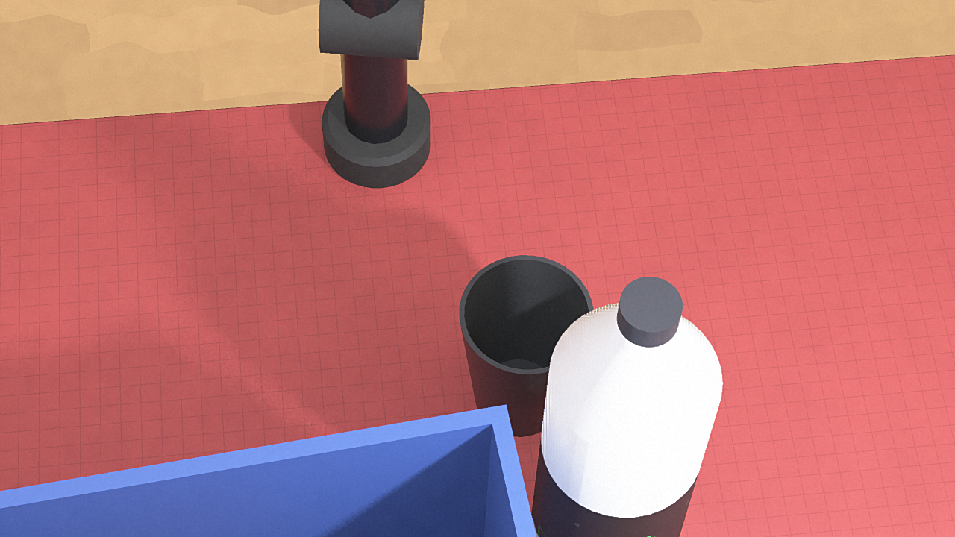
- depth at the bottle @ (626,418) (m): 0.974
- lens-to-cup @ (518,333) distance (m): 1.242
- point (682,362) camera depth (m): 0.965
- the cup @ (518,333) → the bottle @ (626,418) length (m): 0.275
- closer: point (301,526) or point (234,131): point (301,526)
